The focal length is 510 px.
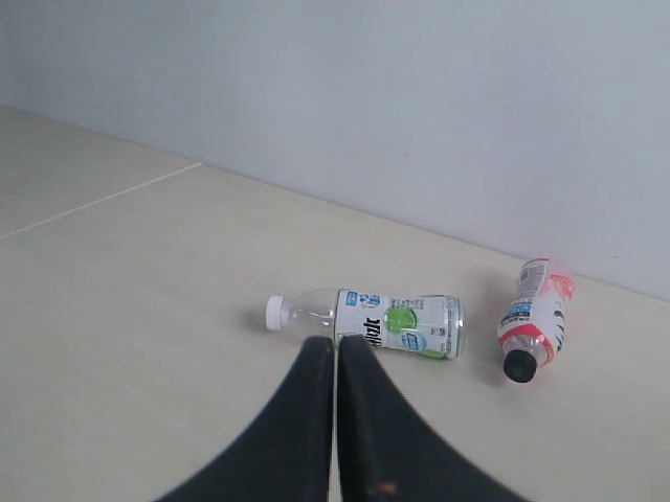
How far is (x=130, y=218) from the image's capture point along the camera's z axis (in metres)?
0.935

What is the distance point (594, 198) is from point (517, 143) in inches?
4.80

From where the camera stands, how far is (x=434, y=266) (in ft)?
2.558

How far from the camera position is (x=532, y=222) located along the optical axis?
2.475 ft

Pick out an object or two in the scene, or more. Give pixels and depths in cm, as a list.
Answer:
- lime-label bottle (393, 323): 57.3 cm
- red-orange-label bottle (537, 316): 55.9 cm

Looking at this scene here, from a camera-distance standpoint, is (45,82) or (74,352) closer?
(74,352)

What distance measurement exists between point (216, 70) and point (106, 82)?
408 mm

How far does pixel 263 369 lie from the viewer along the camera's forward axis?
1.930ft

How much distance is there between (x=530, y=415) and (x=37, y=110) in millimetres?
1576

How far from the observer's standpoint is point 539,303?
22.73 inches

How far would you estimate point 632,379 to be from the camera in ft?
1.860

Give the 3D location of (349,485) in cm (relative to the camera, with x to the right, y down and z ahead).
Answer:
(0.3, 4.5, 9.2)

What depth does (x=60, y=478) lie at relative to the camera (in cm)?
46.9

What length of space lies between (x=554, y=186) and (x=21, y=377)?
702 mm

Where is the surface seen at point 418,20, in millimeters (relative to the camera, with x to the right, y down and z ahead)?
(119, -293, 722)

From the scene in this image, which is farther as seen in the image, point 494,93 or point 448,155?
point 448,155

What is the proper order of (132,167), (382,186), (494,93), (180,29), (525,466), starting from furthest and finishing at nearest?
(132,167) → (180,29) → (382,186) → (494,93) → (525,466)

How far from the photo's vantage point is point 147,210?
3.152 ft
